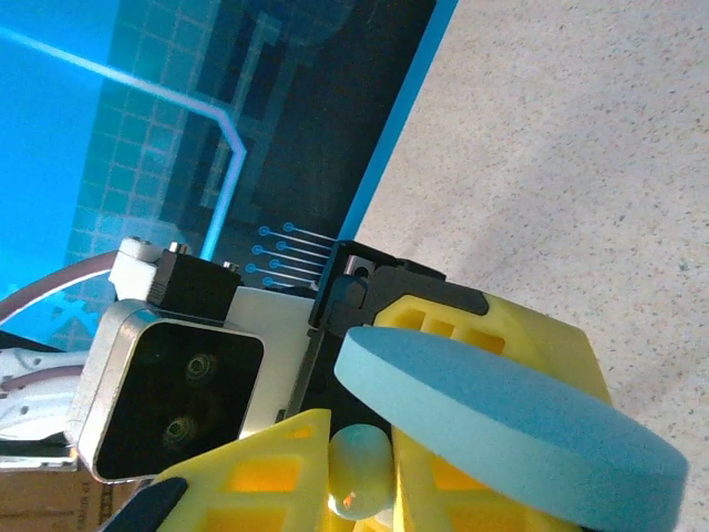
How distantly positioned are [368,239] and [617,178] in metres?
0.387

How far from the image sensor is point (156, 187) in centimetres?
65.5

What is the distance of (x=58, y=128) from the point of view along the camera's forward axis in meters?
0.574

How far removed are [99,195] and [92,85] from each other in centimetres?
15.1

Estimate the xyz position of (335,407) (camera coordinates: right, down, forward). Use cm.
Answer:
(-0.7, 4.6, 14.4)

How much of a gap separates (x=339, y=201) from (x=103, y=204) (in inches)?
14.77

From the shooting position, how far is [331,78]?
2.240 ft

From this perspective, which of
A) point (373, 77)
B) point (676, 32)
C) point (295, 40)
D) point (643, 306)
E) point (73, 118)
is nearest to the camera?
point (643, 306)

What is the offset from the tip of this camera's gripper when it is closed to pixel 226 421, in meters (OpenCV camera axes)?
(-0.039, 0.009, 0.031)

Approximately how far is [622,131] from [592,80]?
0.071 meters

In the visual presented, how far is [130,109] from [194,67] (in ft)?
0.350

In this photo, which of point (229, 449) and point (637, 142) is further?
point (637, 142)

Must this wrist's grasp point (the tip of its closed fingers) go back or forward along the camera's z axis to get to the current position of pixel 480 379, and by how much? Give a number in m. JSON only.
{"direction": "back", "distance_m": 0.023}

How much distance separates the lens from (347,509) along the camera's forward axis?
8.3 centimetres

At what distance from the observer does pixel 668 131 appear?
344mm

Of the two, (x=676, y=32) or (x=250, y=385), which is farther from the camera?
(x=676, y=32)

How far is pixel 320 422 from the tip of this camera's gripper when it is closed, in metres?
0.015

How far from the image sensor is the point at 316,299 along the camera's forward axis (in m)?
0.161

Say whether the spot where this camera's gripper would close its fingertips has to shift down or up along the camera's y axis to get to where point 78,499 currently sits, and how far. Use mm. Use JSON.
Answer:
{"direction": "down", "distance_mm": 883}

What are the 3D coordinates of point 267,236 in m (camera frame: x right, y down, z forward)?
(-0.155, -0.059, 0.760)

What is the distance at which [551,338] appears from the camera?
0.332 feet

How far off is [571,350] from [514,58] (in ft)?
1.649

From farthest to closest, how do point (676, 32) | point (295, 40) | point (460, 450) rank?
point (295, 40) > point (676, 32) > point (460, 450)

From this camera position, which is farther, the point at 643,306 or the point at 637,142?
the point at 637,142

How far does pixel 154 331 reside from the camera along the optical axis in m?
0.105

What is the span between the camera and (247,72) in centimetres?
63.4

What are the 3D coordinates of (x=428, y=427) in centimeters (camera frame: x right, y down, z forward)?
(1.0, 2.2, 6.1)
